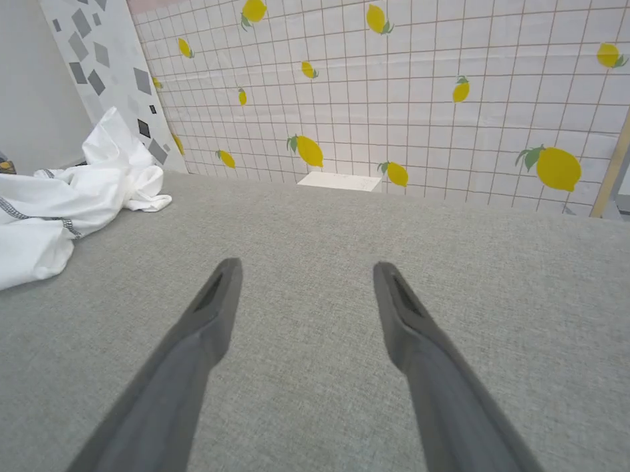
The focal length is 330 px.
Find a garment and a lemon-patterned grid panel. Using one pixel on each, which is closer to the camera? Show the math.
Garment: pixel (21, 221), depth ≈ 30.6 cm
Lemon-patterned grid panel: pixel (401, 93), depth ≈ 73.2 cm
Compare the depths: 30.6 < 73.2
Answer: garment
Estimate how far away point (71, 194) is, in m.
0.327
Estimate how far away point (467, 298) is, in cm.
20.4
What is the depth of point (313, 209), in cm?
33.2
